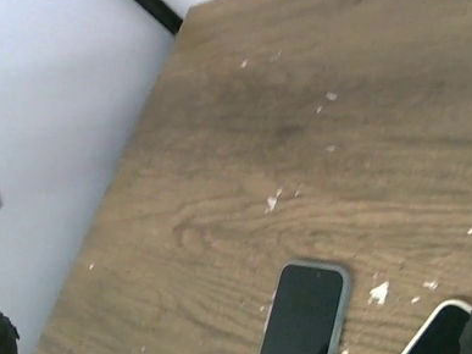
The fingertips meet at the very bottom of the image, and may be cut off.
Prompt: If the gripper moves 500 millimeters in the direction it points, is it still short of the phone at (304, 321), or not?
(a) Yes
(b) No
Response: (b)

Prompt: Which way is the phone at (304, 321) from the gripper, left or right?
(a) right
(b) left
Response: (a)

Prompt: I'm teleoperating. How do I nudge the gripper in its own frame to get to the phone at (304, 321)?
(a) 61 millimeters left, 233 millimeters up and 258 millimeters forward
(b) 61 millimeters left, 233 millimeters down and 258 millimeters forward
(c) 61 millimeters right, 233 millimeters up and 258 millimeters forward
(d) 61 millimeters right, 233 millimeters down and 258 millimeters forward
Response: (d)

